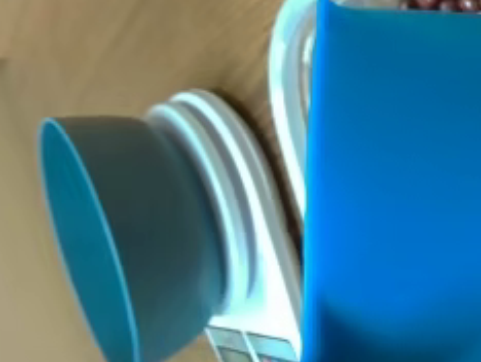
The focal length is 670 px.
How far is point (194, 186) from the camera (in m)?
0.376
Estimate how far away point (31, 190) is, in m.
1.160
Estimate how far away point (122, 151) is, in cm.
36.3
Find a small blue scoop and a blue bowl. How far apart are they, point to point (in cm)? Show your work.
Small blue scoop: pixel (459, 212), depth: about 10.2 cm
Blue bowl: pixel (126, 192), depth: about 34.7 cm
Offset across the image: about 12.3 cm
Depth offset = 34.7 - 10.2 = 24.5 cm
Distance = sqrt(offset across the image^2 + depth offset^2) = sqrt(12.3^2 + 24.5^2) = 27.4 cm
